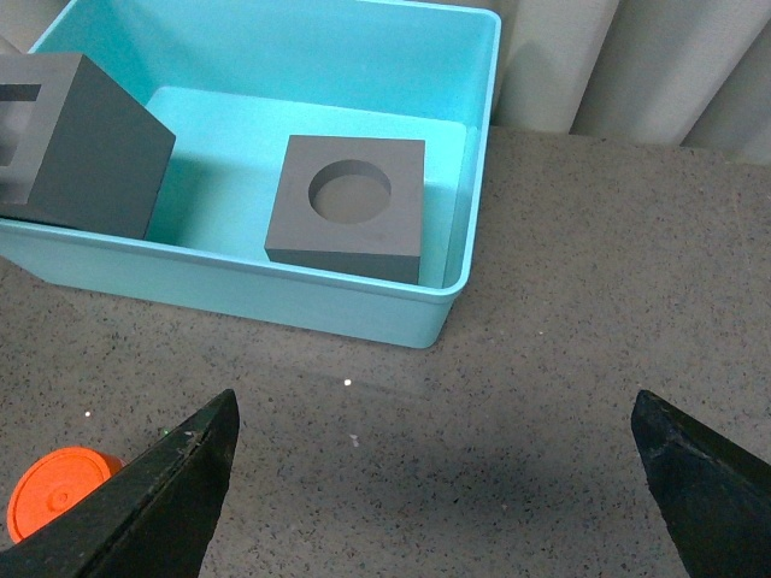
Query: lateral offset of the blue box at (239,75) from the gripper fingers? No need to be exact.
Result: left by 6 inches
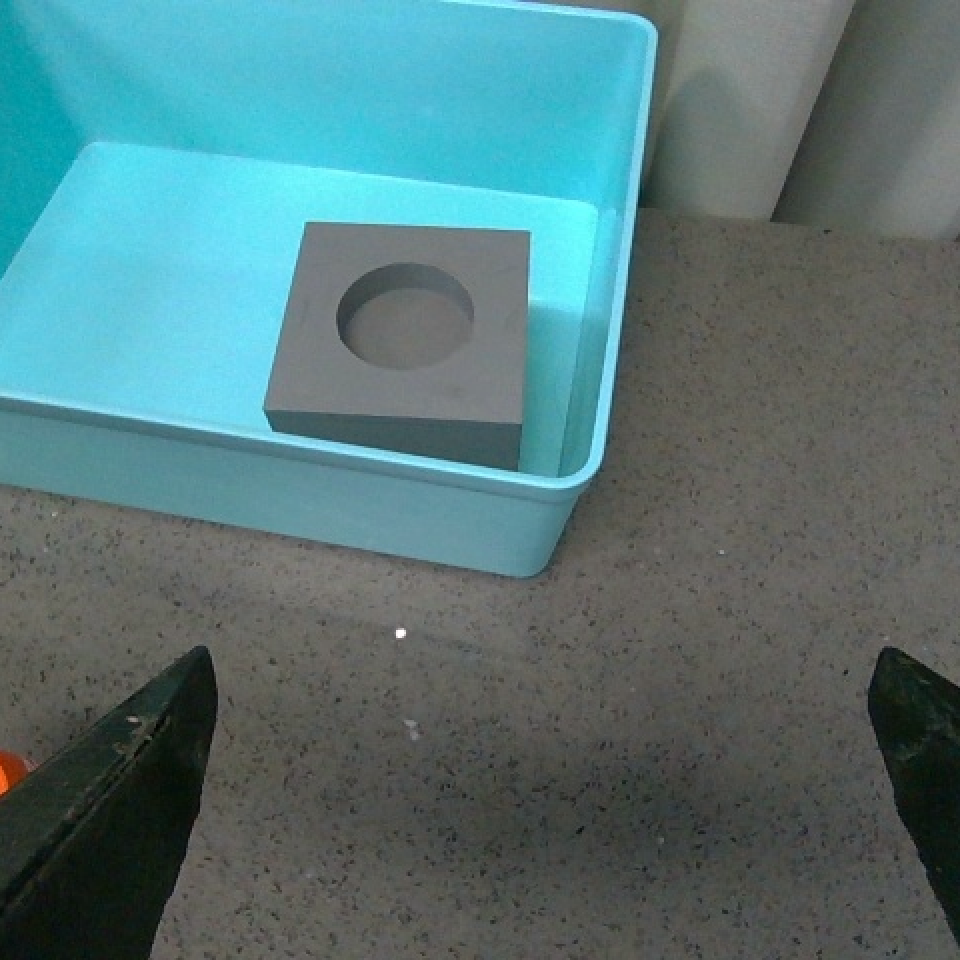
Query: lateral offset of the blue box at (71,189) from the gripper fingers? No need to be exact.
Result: left by 9 inches
